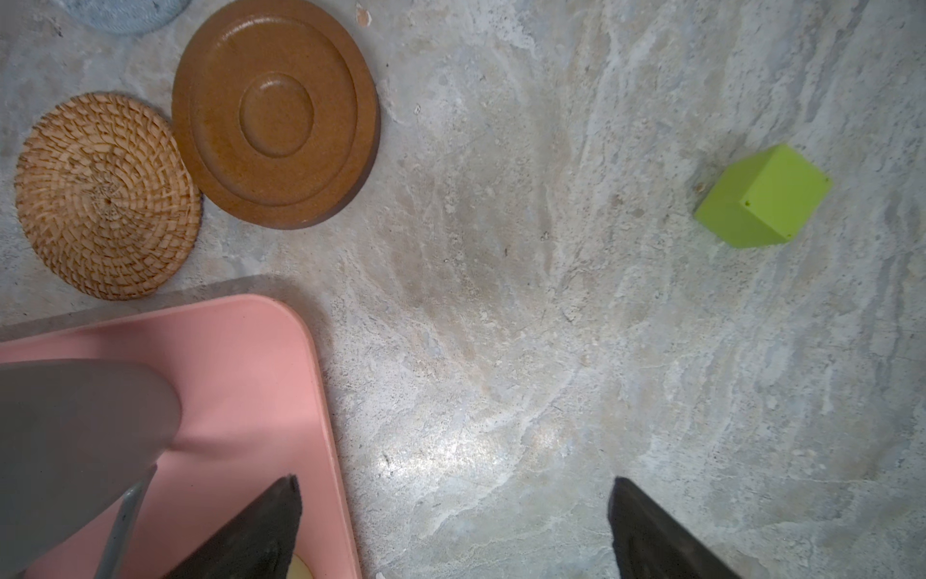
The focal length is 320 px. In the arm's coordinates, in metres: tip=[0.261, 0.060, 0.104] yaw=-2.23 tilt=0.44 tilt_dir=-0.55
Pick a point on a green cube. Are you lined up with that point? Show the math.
Green cube: at (761, 199)
Spot straight below the gripper: (459, 393)
Error right in the image ≈ 0.135 m
Error up in the image ≈ 0.095 m
Image right, in the arm's axes = (cos(yaw), sin(yaw)) = (cos(-2.23), sin(-2.23)) = (-0.612, -0.790)
Image up, in the arm's axes = (-sin(yaw), cos(yaw)) = (0.790, -0.612)
Move = error right × image right + error up × image up = 0.135 × (-0.612, -0.790) + 0.095 × (0.790, -0.612) = (-0.008, -0.165) m
Target = tip + move = (0.261, 0.060) + (-0.008, -0.165) = (0.253, -0.105) m
Length of the move = √((-0.008)² + (-0.165)²) = 0.165 m
Lined up (within 0.02 m)? 0.165 ≥ 0.02, so no
